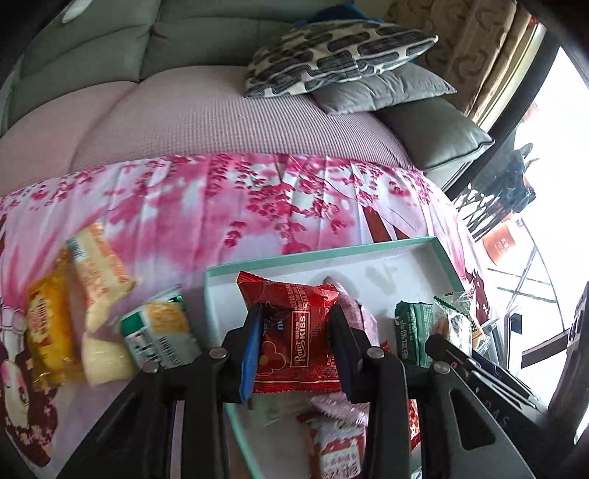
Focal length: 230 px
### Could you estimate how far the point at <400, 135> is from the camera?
Close to 19.1 in.

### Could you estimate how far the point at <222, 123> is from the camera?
Close to 12.6 in.

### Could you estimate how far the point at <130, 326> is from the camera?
Close to 4.9 in.

